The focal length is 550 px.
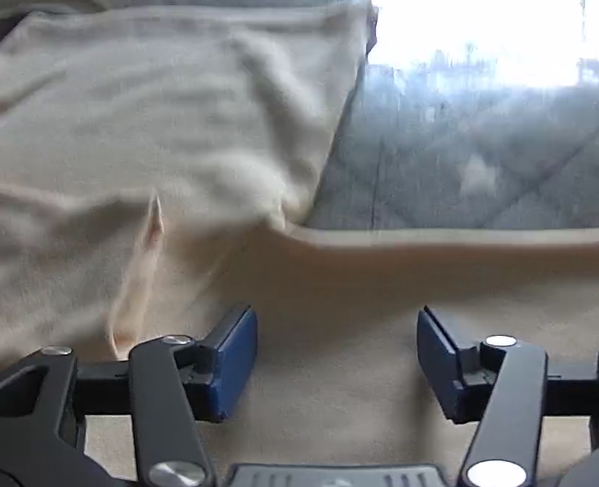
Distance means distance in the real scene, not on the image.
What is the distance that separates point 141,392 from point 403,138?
0.193 meters

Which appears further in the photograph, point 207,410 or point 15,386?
point 207,410

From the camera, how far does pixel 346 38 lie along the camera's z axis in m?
0.317

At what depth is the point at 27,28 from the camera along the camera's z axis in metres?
0.374

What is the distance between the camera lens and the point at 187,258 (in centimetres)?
19.3

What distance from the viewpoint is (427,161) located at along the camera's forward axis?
235 mm

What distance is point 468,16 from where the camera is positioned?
33.0cm

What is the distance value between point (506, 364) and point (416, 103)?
0.199 m

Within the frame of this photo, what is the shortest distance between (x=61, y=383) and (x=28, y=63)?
33.5 cm

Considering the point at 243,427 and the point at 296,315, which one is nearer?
the point at 243,427

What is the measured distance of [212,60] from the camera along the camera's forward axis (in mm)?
300

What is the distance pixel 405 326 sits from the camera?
174 millimetres

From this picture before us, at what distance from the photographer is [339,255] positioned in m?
0.181

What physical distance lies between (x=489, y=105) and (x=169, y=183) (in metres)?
0.163

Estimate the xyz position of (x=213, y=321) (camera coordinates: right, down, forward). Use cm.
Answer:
(-2.8, 2.6, 17.8)

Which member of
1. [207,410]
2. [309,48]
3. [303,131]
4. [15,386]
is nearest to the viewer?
[15,386]

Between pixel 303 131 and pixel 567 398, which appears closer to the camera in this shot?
pixel 567 398

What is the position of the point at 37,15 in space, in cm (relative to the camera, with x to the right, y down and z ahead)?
(-22.6, -18.5, 39.0)

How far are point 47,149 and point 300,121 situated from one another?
5.32 inches

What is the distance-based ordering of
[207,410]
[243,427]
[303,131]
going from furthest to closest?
[303,131], [243,427], [207,410]

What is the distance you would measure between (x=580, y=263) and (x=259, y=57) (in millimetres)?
206

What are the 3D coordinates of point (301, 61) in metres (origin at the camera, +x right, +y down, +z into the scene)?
(0.001, -0.100, 0.289)

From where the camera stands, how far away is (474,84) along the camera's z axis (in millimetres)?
274
